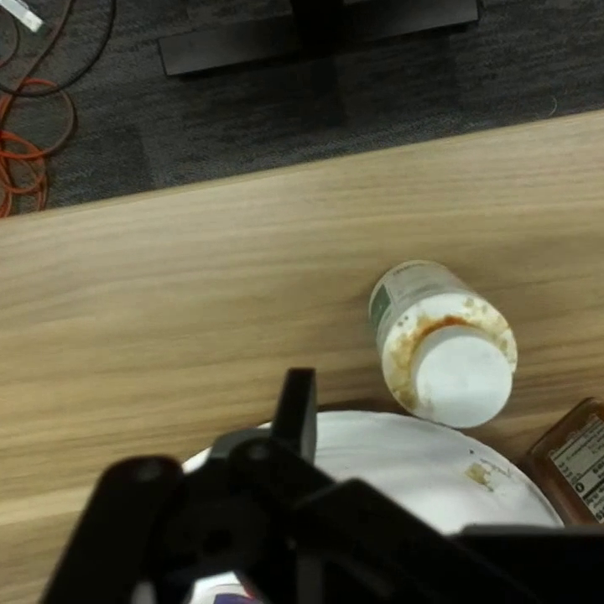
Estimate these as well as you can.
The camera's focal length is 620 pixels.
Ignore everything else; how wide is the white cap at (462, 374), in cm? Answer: 2.8
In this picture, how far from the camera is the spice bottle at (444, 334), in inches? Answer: 6.7
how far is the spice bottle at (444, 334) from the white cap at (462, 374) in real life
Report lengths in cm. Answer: 1.2
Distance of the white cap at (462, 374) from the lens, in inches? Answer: 6.6
